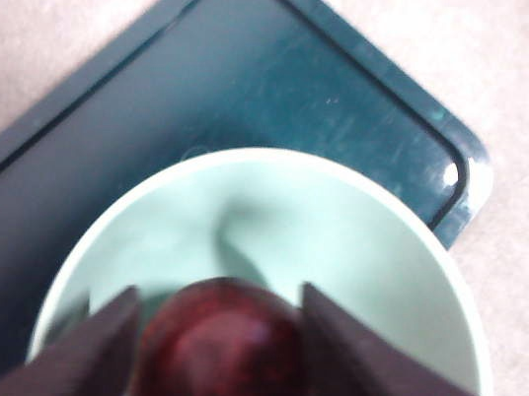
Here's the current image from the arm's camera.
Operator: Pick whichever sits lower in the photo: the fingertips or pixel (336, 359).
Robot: Pixel (336, 359) is lower in the photo.
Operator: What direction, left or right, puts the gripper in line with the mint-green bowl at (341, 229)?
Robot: Right for the mint-green bowl at (341, 229).
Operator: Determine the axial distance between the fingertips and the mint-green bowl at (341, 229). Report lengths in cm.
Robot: 2.3 cm ahead.
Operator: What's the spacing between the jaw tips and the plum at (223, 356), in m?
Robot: Estimated at 0.023 m.
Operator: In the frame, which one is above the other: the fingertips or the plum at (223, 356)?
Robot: In the frame, the fingertips are above the plum at (223, 356).
